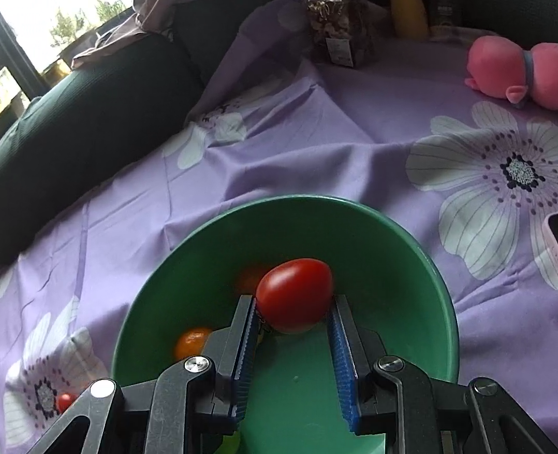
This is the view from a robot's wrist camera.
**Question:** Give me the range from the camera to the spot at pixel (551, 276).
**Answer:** 17.5 cm

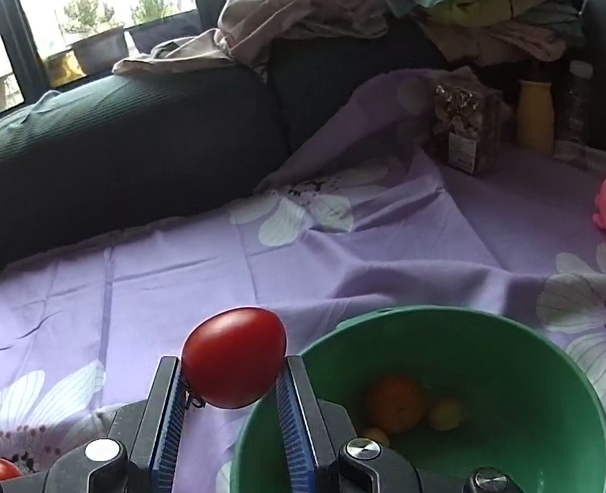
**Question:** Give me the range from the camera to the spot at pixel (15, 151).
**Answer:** 53.9 cm

